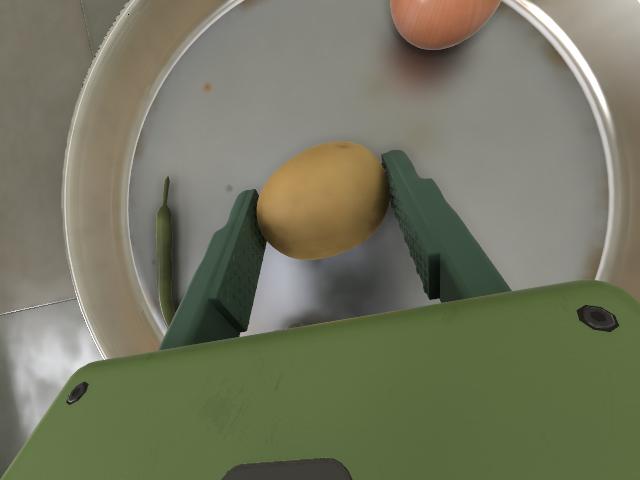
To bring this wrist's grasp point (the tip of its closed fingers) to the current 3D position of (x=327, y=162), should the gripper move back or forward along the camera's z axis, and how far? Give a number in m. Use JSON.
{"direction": "back", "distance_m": 0.036}

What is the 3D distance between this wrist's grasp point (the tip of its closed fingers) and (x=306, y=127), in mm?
51

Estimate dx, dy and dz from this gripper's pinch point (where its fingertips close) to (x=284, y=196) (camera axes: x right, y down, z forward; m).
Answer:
(-0.016, 0.013, -0.033)

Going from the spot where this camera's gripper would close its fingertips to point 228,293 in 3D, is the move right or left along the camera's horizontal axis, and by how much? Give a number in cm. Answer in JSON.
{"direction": "left", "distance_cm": 3.2}

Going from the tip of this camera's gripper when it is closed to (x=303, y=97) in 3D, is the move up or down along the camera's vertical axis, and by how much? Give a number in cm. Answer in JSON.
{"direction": "up", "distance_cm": 6.1}

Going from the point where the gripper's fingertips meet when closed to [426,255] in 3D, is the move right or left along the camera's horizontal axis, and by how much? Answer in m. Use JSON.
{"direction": "right", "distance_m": 0.029}

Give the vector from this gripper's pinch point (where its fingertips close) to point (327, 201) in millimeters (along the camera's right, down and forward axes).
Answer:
(2, 15, -37)

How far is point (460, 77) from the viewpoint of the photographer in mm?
153

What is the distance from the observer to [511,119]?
5.88 inches

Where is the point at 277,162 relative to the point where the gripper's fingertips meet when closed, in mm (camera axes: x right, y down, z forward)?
(-29, -20, 31)

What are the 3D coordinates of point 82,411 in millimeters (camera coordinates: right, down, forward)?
(-46, 33, 51)

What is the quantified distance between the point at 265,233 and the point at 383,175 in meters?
0.059

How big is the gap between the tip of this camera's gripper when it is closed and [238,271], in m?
0.069

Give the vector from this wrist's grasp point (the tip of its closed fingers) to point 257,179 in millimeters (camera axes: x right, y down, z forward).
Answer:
(-43, -10, 33)

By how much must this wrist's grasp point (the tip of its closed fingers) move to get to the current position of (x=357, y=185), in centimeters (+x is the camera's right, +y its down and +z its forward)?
(1.4, 0.9, -3.7)

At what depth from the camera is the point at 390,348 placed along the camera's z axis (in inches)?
1.70

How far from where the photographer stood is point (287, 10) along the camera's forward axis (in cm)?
16.9

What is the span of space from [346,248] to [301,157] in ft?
0.146

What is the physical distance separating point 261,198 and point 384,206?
55 mm

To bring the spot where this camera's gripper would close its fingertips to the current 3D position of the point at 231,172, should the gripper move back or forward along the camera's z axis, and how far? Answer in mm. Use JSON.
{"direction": "forward", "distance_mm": 36}
